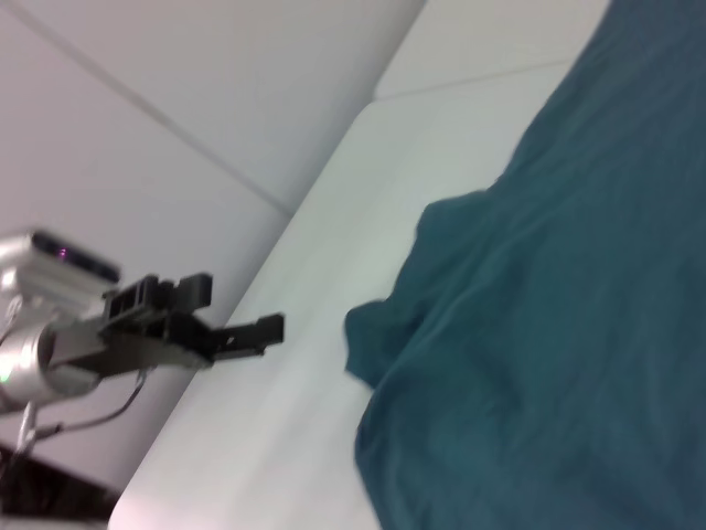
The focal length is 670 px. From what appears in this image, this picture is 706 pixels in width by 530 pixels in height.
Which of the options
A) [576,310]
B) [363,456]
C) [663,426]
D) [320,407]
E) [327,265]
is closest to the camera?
[663,426]

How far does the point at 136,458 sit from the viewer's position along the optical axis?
0.83m

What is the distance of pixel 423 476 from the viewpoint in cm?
41.4

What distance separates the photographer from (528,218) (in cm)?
46.8

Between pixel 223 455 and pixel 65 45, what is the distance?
1.470 feet

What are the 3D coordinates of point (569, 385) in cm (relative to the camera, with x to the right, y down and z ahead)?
(11.6, 6.5, 37.0)

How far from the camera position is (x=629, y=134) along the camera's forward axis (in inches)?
17.40

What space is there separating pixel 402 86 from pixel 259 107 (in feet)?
0.57

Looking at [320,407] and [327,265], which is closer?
[320,407]

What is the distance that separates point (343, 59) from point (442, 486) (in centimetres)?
60.5

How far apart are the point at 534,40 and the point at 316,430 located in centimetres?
39.6

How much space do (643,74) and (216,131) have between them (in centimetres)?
48.8

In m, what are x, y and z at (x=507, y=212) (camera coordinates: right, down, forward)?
(0.108, -0.040, 0.485)

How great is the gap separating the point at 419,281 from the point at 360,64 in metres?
0.44

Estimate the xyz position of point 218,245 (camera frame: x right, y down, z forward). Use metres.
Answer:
(-0.171, -0.026, 0.814)

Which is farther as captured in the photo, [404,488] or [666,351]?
[404,488]

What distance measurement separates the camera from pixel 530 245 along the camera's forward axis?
45.2cm

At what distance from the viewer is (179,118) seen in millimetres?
766

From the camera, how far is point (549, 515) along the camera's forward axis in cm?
34.0

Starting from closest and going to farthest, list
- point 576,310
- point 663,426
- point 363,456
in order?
point 663,426 < point 576,310 < point 363,456

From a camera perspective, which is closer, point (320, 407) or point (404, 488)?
point (404, 488)

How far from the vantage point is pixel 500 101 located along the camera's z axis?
60.1 cm

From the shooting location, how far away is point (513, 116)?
1.873 ft
